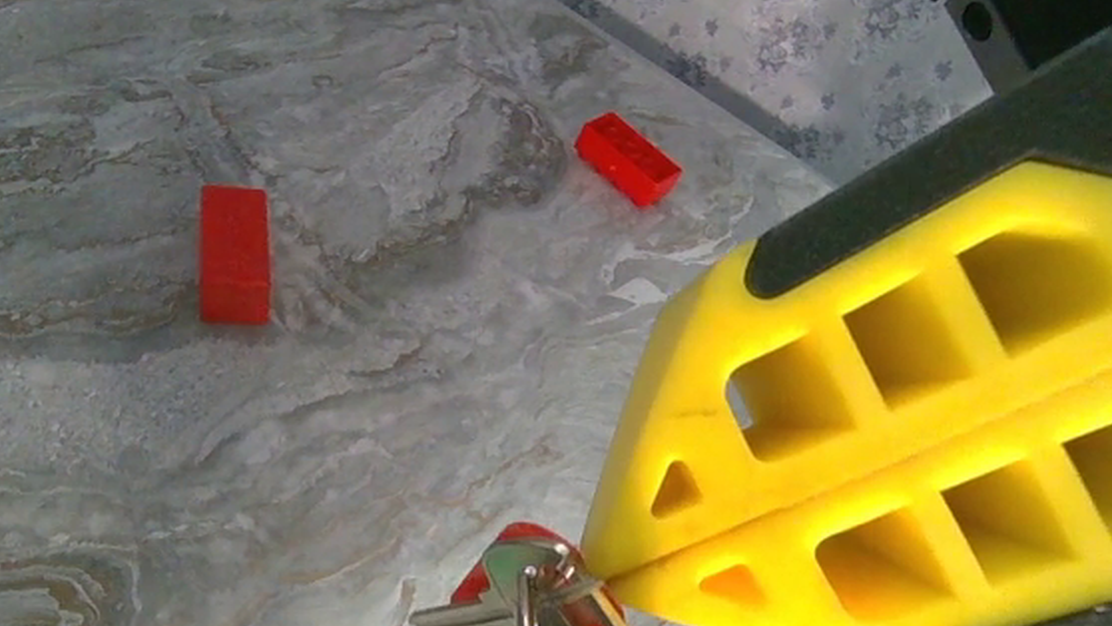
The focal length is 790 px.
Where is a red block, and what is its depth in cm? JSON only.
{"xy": [614, 148], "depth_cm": 49.4}
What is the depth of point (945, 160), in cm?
6.8
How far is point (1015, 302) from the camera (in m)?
0.076
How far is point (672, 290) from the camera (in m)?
0.470
